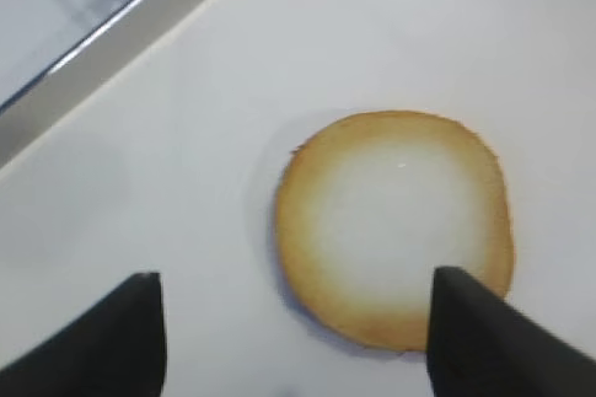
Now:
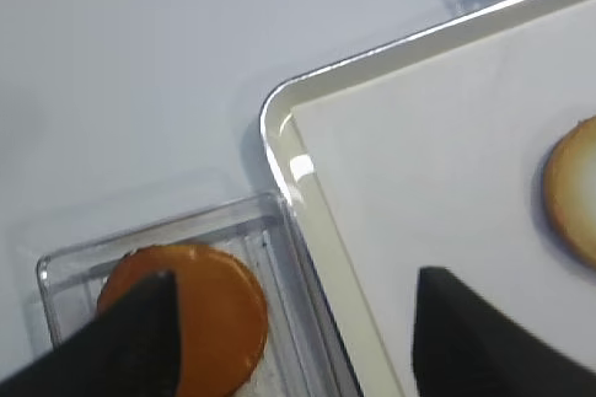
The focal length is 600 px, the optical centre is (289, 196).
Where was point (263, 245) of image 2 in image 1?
out of view
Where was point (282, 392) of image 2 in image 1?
out of view
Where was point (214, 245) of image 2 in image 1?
out of view
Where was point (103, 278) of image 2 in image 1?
out of view
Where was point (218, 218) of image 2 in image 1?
out of view
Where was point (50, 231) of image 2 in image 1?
out of view
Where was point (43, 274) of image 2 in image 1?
out of view
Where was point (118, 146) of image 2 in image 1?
out of view
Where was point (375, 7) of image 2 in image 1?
out of view
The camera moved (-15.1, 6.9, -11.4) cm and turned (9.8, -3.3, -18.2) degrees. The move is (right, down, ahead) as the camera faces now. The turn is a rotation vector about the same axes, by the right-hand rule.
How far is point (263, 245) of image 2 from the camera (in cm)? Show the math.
Same point in image 1: out of view, so can't triangulate
Estimated depth ~ 35.9 cm
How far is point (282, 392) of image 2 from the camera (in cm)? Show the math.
Same point in image 1: out of view, so can't triangulate
Estimated depth ~ 34.5 cm
